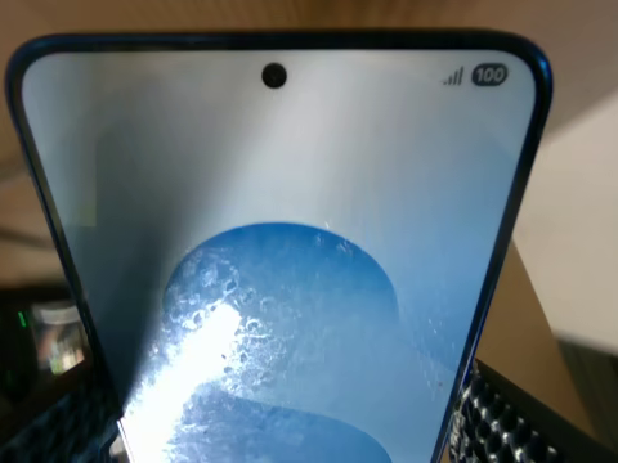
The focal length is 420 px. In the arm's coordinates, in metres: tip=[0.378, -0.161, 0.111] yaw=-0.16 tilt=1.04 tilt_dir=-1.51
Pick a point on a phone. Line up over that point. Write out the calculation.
Phone: at (283, 259)
Where the gripper would land: (282, 379)
Error right in the picture: about 0.010 m
Error up in the picture: about 0.028 m
Picture right, in the arm's axes = (cos(yaw), sin(yaw)) = (cos(-0.16), sin(-0.16)) = (0.987, -0.159)
Picture up, in the arm's axes = (-sin(yaw), cos(yaw)) = (0.159, 0.987)
Move = error right * picture right + error up * picture up = 0.010 * (0.987, -0.159) + 0.028 * (0.159, 0.987) = (0.014, 0.026) m
New position = tip + move = (0.378, -0.161) + (0.014, 0.026) = (0.392, -0.135) m
Length of the move = sqrt(0.014^2 + 0.026^2) = 0.030 m
Lined up before moving (within 0.02 m)? 0.030 >= 0.02, so no
